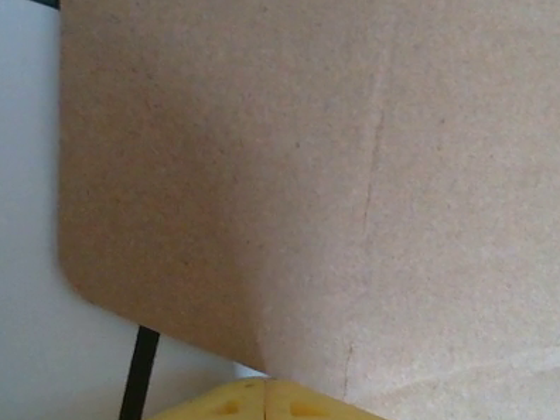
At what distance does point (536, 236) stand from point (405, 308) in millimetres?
42

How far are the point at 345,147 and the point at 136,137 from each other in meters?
0.039

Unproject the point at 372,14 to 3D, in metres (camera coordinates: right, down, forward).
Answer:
(0.016, -0.035, 0.100)

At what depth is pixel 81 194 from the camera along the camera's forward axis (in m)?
0.079

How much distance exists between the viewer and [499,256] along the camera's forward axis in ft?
0.426

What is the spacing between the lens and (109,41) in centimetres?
7.8

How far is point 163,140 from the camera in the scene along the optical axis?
0.084m

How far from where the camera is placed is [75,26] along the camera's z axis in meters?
0.075

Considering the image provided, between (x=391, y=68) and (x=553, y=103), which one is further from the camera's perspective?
(x=553, y=103)

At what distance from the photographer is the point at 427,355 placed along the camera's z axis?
0.123m

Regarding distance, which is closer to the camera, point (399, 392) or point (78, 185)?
point (78, 185)

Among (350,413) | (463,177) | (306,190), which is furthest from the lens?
(463,177)

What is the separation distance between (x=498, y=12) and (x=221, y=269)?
7.8cm

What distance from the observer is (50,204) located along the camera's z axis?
3.07 inches

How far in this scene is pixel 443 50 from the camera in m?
0.110

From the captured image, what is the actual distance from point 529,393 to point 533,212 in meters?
0.048

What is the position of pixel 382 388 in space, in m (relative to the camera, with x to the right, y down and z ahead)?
(0.021, 0.037, 0.118)

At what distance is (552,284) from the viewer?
0.142m

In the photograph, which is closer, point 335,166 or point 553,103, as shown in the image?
point 335,166

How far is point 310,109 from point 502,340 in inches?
3.09

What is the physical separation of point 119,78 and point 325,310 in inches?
2.21

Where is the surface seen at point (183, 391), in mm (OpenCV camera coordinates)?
(-17, 31, 95)

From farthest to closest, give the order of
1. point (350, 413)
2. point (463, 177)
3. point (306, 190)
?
point (463, 177)
point (306, 190)
point (350, 413)
